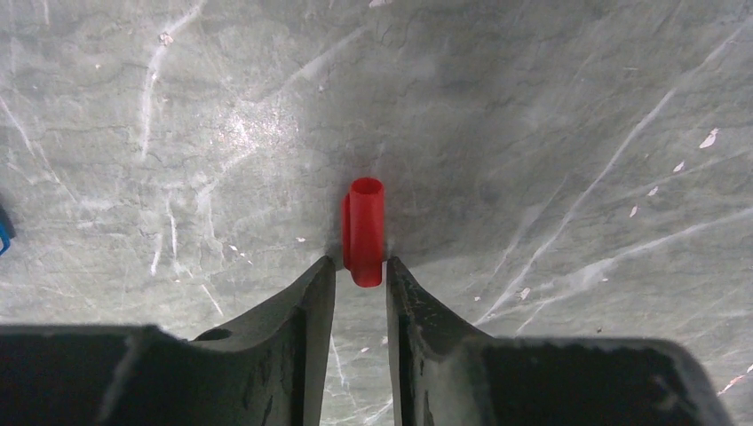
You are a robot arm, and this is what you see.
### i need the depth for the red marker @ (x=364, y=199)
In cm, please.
about 12.3 cm

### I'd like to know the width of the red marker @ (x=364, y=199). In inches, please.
about 0.6 in

